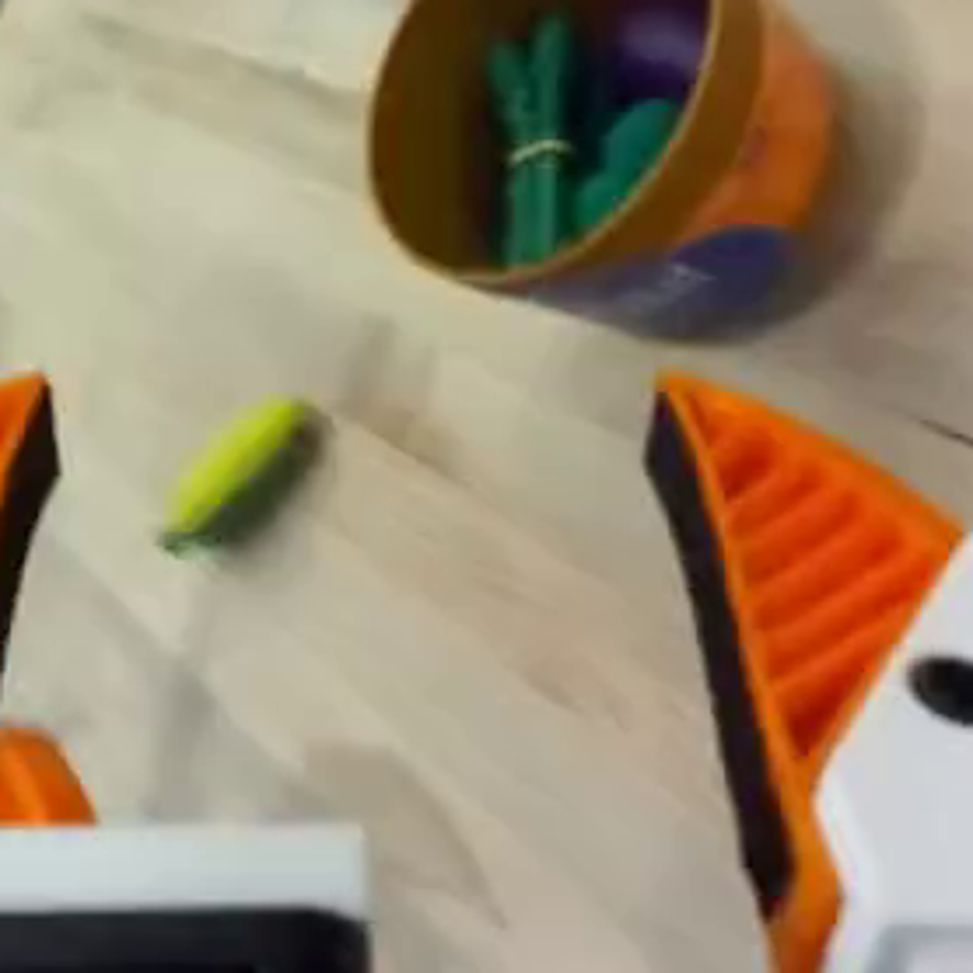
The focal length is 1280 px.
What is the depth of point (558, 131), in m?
0.432
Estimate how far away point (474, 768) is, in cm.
46.6
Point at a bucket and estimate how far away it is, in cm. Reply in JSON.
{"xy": [607, 89], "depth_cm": 44.8}
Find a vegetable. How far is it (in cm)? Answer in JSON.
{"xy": [232, 463], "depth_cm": 57.0}
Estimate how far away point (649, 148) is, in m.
0.413
